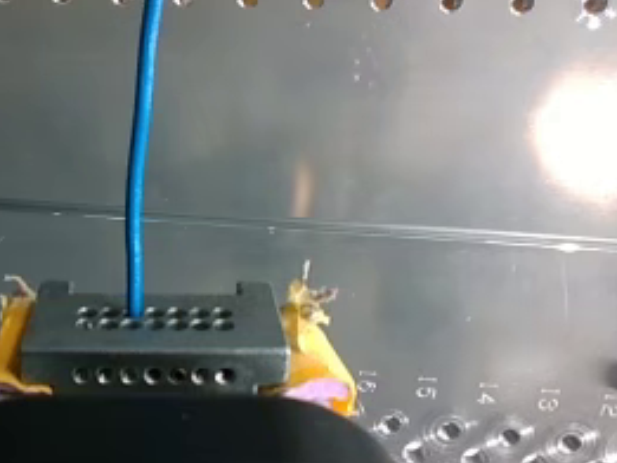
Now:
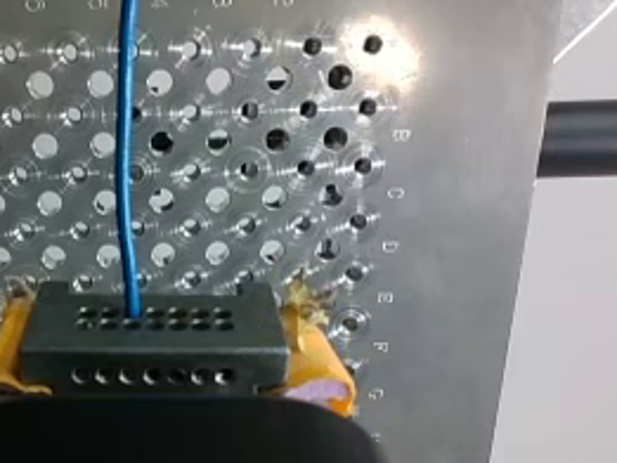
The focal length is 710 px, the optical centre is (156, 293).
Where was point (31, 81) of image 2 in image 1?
out of view
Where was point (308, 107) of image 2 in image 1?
out of view
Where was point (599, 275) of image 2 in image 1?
out of view
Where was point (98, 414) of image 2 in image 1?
on the gripper
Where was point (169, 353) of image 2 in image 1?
moved
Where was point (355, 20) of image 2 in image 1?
out of view
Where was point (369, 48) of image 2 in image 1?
out of view
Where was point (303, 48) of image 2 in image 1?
out of view
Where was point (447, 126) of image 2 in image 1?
out of view
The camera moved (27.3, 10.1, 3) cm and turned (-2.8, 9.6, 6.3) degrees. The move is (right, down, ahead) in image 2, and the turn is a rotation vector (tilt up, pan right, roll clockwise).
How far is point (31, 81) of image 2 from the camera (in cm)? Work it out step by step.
In image 1: out of view, so can't triangulate
Estimated depth ≈ 23.9 cm
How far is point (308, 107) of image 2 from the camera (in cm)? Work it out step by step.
In image 1: out of view, so can't triangulate
Estimated depth ≈ 25.9 cm
